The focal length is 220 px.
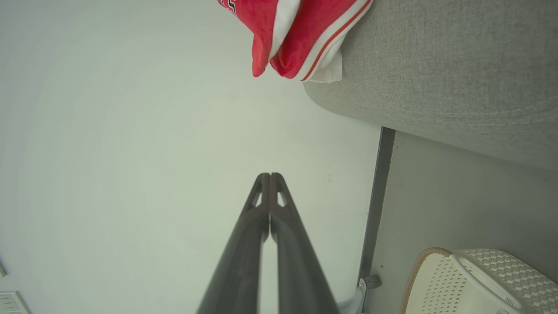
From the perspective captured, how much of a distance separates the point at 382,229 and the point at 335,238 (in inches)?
6.91

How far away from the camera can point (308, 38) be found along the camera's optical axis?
8.21 inches

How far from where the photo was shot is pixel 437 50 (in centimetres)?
14.1

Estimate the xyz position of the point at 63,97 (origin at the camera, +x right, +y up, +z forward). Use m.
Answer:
(-0.539, 0.186, 0.499)

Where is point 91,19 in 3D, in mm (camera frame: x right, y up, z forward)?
(-428, 345, 450)

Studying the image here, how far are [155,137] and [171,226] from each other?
0.978 feet

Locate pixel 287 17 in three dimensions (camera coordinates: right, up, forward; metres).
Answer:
(0.005, 0.130, 0.177)

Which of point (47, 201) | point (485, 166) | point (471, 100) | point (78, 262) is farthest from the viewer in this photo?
point (78, 262)

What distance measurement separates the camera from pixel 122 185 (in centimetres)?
61.2

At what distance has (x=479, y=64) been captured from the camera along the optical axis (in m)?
0.121

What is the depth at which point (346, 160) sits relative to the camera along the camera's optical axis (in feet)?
2.258

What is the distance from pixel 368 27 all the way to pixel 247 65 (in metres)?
0.404

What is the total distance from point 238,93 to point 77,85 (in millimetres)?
392

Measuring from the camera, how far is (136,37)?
481mm

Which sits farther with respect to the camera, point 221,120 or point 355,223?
point 355,223

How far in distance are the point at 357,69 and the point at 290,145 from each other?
40.7 centimetres

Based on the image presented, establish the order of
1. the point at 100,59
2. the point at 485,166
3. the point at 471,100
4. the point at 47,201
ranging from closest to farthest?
the point at 471,100, the point at 485,166, the point at 100,59, the point at 47,201

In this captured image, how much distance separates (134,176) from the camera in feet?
1.999

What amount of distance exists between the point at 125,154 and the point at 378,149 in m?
0.756

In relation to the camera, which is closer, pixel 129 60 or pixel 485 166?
pixel 485 166

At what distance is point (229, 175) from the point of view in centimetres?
65.3

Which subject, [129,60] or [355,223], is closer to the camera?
[129,60]

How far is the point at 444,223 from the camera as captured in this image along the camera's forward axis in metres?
0.529
